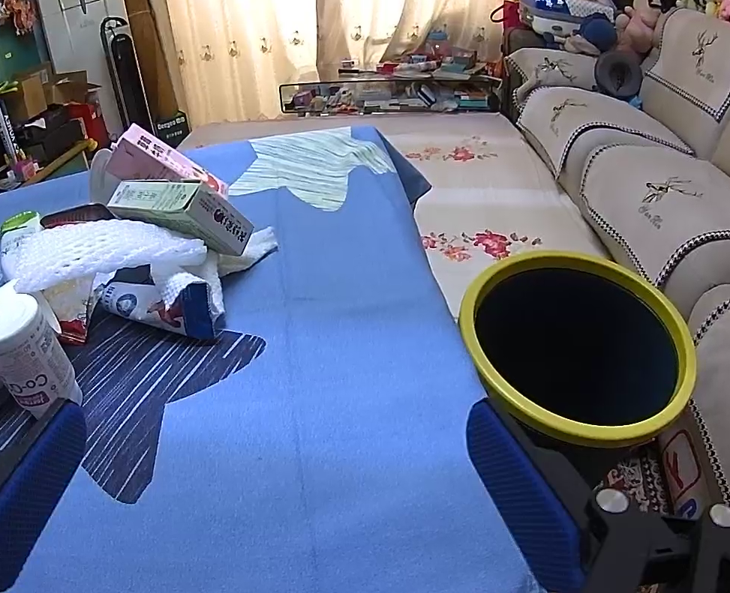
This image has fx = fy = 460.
What depth would a depth sensor at the camera report for point (252, 2)?
(A) 242.9 cm (B) 126.1 cm
(A) 242.9 cm
Given point (431, 441) and point (87, 161), return the one farther from the camera.
(A) point (431, 441) (B) point (87, 161)
(B) point (87, 161)
Which would the camera see as farther away: point (328, 100) or point (584, 280)?
(A) point (584, 280) (B) point (328, 100)
(B) point (328, 100)
How far does point (117, 549) lie from the point of view of this shot?
(A) 18.9 cm (B) 12.3 cm (C) 29.0 cm
(A) 18.9 cm
How far do you reckon point (431, 441) is from point (252, 2)?
(A) 920.1 cm (B) 1611.8 cm (C) 299.9 cm (D) 525.3 cm
(C) 299.9 cm
From this vantage point, how far off is point (164, 248)?
(A) 51.4 cm (B) 29.3 cm
(B) 29.3 cm
